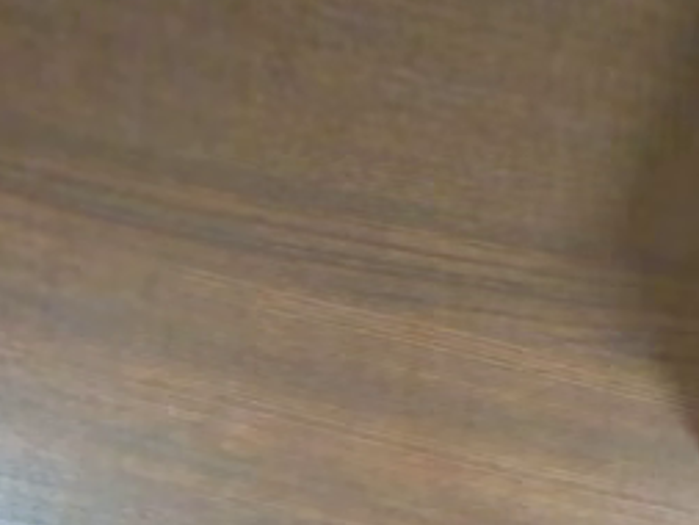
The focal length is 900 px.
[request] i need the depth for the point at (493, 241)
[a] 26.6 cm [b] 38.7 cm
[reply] b
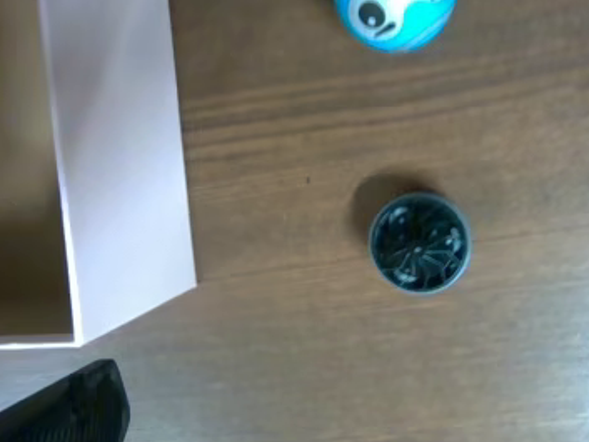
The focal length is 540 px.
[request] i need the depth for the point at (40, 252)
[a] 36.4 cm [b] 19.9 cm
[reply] a
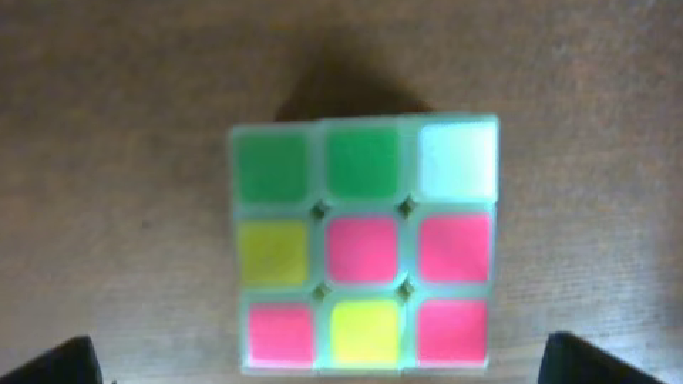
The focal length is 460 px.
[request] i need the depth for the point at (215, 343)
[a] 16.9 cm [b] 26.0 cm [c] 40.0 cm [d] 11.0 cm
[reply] a
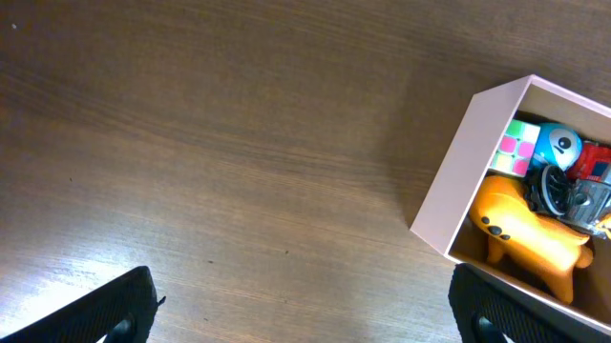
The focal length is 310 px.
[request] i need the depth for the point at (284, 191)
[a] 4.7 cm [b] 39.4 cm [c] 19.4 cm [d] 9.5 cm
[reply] b
